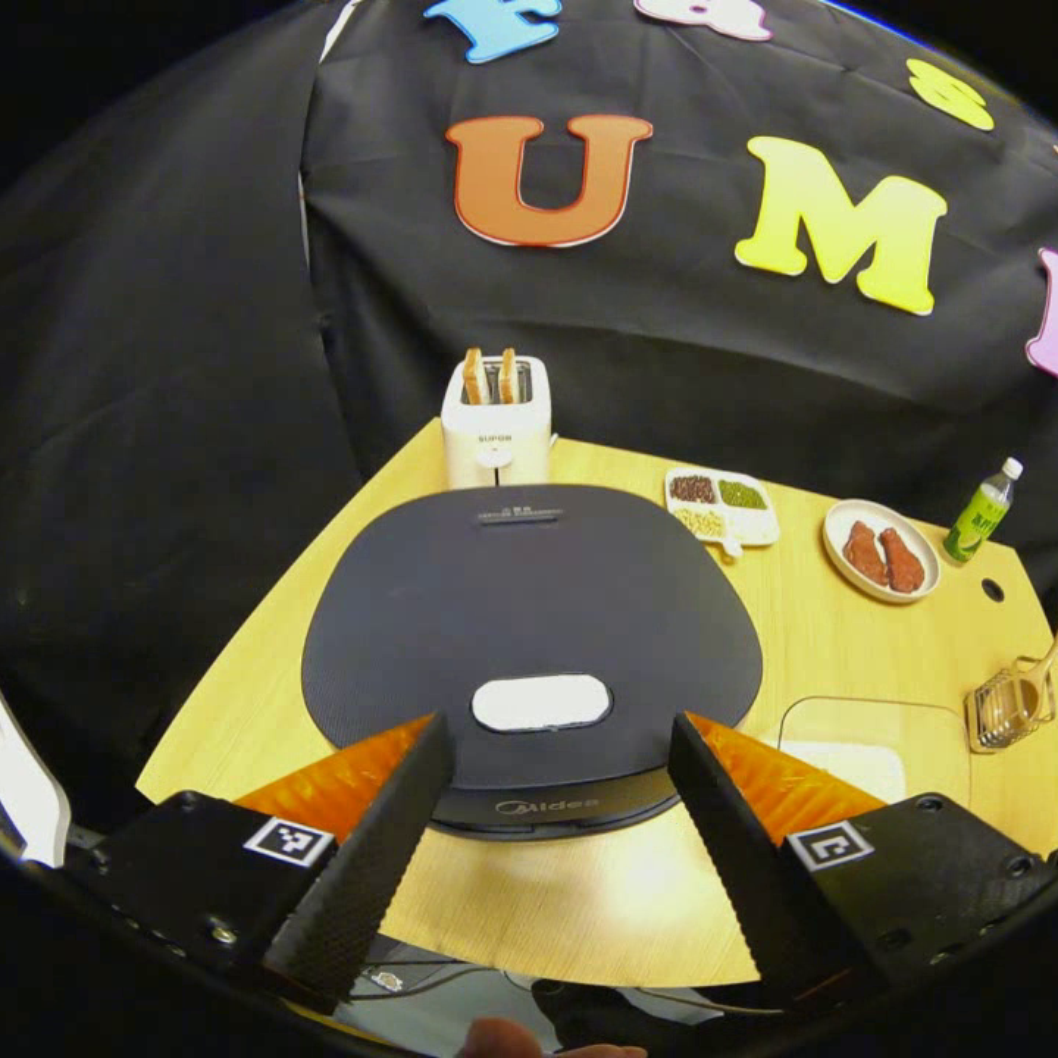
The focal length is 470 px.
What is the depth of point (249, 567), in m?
0.769
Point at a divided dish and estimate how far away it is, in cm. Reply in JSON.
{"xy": [722, 503], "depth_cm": 62.5}
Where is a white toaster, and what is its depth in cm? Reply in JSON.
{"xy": [495, 428], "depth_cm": 45.2}
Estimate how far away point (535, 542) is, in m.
0.245
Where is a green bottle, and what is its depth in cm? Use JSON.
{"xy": [980, 513], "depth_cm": 50.9}
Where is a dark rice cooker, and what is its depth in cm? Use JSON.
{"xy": [531, 632], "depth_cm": 19.7}
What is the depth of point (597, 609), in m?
0.210
